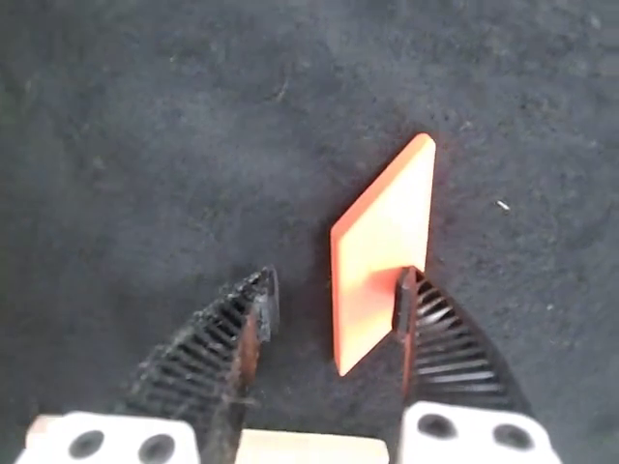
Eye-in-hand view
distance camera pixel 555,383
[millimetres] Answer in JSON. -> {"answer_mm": 172}
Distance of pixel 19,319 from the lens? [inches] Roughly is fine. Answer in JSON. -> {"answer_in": 5}
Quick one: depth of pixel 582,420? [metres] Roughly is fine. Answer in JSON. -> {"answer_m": 0.18}
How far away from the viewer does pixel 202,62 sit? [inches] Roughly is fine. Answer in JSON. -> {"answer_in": 4}
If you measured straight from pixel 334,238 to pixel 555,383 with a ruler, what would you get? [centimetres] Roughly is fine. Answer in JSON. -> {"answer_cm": 11}
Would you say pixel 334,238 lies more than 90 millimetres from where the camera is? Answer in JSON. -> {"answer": true}
